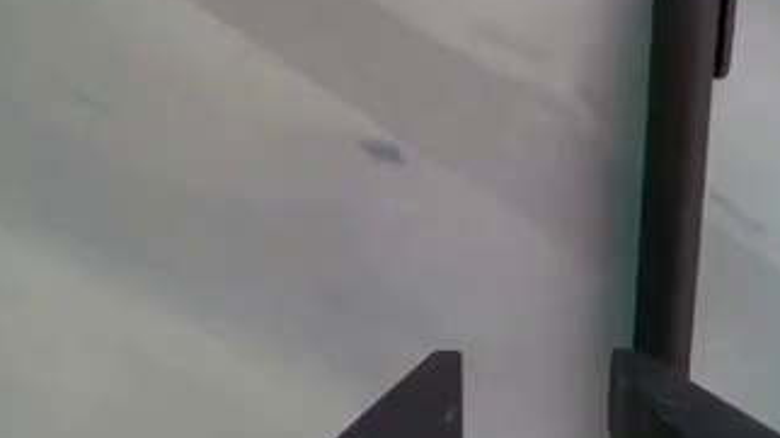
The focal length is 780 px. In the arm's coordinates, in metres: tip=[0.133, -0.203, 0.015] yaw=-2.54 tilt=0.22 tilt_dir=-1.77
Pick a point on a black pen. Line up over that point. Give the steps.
Black pen: pixel (677, 100)
Where the gripper would land: (509, 323)
Gap right in the picture: about 0.025 m
Gap up in the picture: about 0.038 m
Picture right, in the arm's axes = (cos(yaw), sin(yaw)) = (cos(-2.54), sin(-2.54)) = (-0.824, -0.566)
Picture up, in the arm's axes = (-sin(yaw), cos(yaw)) = (0.566, -0.824)
Move = gap right * picture right + gap up * picture up = 0.025 * (-0.824, -0.566) + 0.038 * (0.566, -0.824) = (0.001, -0.045) m
New position = tip + move = (0.133, -0.203) + (0.001, -0.045) = (0.134, -0.248) m
Length of the move = sqrt(0.001^2 + (-0.045)^2) = 0.045 m
Lined up already (within 0.02 m)? 0.045 >= 0.02, so no
